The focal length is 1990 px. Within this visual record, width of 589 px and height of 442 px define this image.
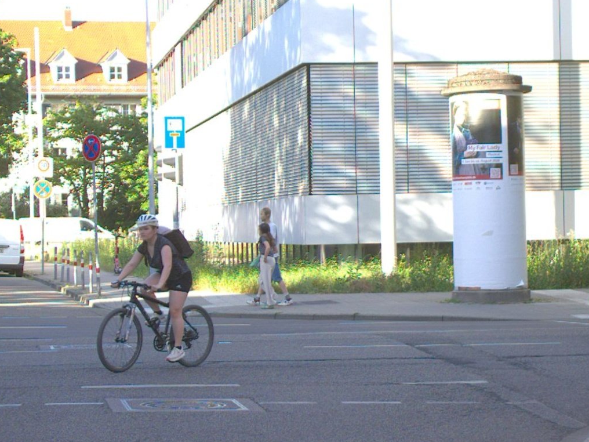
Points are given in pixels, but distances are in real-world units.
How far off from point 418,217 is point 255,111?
14.8 metres

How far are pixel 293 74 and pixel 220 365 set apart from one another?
30.7m

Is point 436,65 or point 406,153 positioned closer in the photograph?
point 406,153

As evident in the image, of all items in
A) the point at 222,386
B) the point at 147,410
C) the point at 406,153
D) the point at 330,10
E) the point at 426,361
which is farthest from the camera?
the point at 330,10

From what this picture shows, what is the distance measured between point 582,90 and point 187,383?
99.7 feet

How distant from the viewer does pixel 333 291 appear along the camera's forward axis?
40340 millimetres

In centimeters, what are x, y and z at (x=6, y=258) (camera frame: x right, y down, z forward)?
(-909, 117, 6257)

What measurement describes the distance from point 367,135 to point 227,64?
990 inches

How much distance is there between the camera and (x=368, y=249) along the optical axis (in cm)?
4807

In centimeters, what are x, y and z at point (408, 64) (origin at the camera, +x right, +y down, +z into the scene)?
(249, -337, 4331)

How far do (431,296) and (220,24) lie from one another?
35.0 metres

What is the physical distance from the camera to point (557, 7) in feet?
157

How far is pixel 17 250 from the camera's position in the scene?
62645 millimetres

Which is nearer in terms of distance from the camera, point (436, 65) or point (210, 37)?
point (436, 65)

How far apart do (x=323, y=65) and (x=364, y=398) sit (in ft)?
100

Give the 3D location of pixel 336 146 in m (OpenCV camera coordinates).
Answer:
(0.99, -1.75, 47.15)

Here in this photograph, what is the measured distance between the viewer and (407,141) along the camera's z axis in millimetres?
43295

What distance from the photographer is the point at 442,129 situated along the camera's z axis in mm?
47497

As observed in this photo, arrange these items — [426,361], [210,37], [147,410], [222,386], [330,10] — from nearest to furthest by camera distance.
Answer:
[147,410] < [222,386] < [426,361] < [330,10] < [210,37]

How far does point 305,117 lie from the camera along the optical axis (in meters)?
50.7

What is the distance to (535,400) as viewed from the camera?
17.4 meters

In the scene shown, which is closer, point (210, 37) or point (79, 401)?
point (79, 401)

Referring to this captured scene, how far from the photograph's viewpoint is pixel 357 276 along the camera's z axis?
1601 inches
